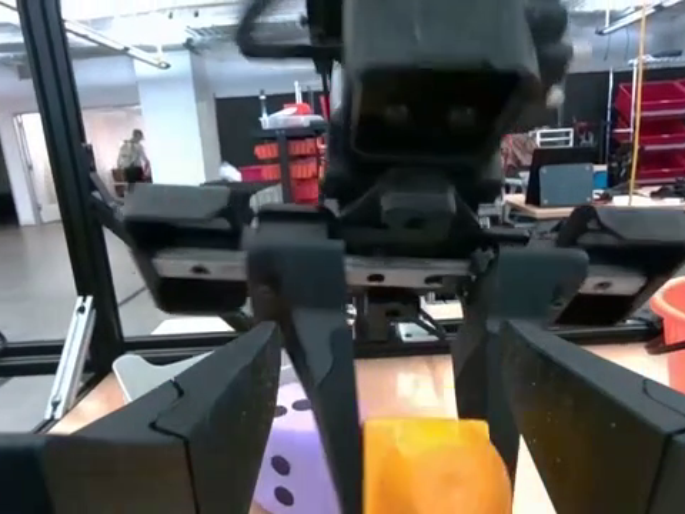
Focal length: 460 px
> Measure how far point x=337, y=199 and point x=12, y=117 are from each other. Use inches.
232.0in
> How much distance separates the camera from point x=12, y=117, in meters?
4.740m
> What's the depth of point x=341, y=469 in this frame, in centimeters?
11.5cm
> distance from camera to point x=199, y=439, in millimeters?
61mm
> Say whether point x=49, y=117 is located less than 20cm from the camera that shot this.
No
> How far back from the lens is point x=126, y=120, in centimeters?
493.1cm
